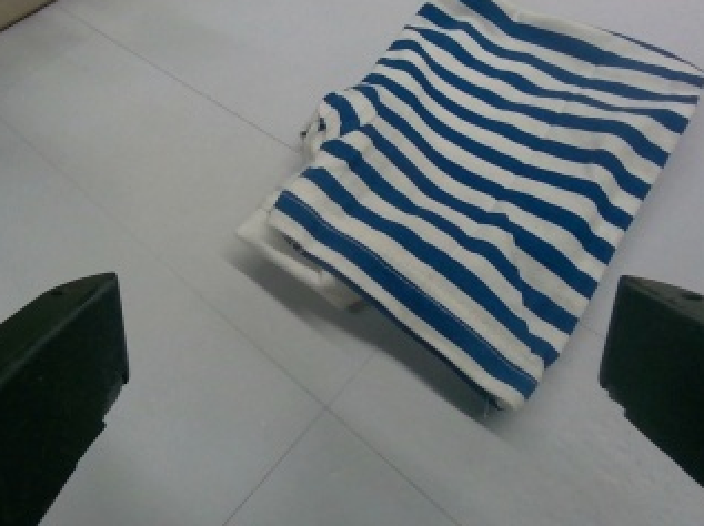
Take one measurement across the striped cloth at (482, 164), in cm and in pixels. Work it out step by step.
Real size ~ 14.1 cm
Opposite edges: (355, 84), (614, 248)
Size in pixels = sqrt((614 - 355)**2 + (248 - 84)**2) = 307 px
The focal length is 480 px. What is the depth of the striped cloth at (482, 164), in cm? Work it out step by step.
Depth = focal length * real size / size in pixels = 480 * 14.1 / 307 = 22.0 cm
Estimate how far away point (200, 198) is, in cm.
25.1
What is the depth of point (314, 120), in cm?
24.1
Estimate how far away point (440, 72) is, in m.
0.261
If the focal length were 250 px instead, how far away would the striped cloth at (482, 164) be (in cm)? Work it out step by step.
Depth = focal length * real size / size in pixels = 250 * 14.1 / 307 = 11.5 cm
